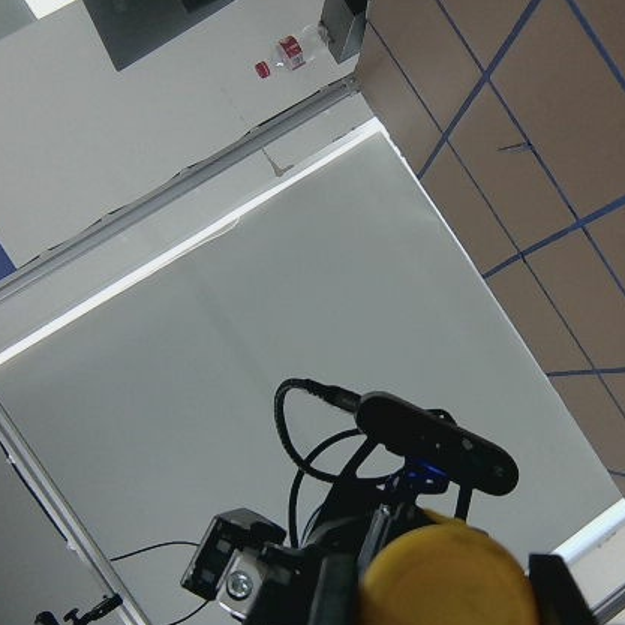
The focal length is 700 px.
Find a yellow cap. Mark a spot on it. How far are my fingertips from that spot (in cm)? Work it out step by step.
Where the fingertips would meet: at (442, 597), depth ≈ 16.0 cm
Yellow cap: at (450, 616), depth ≈ 14.1 cm
Ahead = object depth - fingertip depth = 14.1 - 16.0 = -1.9 cm
Right of the fingertips ≈ 0.0 cm
Down from the fingertips ≈ -0.3 cm
Total distance = √(ahead² + right² + down²) = √((-1.9)² + 0.0² + (-0.3)²) = 1.9 cm
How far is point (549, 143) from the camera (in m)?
0.91
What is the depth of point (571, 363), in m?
1.27
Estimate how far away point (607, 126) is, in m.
0.78
